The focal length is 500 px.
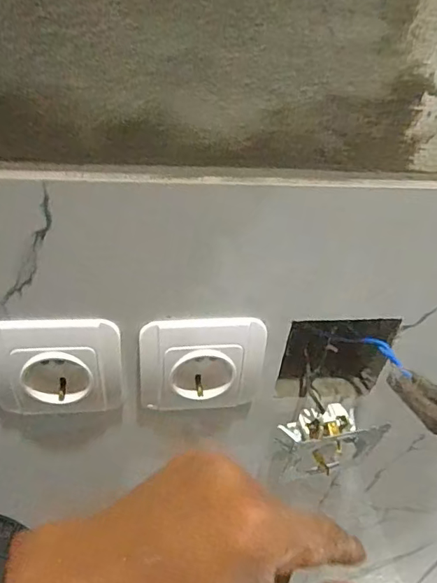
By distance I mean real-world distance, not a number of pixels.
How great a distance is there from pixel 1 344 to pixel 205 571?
0.18 meters

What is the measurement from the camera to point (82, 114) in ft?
0.78

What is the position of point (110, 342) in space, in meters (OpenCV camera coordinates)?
(-0.065, 0.032, 0.295)

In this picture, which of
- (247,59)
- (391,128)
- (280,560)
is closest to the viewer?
(280,560)

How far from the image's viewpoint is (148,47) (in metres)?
0.23

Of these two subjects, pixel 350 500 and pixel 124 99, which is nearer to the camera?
pixel 124 99

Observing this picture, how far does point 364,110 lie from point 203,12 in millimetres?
89

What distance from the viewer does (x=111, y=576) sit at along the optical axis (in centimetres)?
18.0

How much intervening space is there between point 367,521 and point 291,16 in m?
0.47

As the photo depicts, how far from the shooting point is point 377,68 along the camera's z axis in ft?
0.82

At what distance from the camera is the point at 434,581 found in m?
0.63

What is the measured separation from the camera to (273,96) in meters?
0.25

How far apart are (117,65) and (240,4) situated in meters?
0.06

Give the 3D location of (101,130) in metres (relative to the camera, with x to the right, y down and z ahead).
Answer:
(-0.055, -0.073, 0.242)

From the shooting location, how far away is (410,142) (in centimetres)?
27.5

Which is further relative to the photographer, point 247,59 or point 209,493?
point 247,59

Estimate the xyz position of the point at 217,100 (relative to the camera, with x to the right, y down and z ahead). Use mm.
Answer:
(-1, -86, 244)

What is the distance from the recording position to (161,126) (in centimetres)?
24.7

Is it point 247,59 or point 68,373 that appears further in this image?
point 68,373

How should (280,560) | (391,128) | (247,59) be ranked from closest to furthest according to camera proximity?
(280,560), (247,59), (391,128)

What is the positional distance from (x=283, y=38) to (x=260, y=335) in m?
0.15

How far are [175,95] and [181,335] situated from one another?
129 mm

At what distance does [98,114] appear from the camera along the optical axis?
0.24m
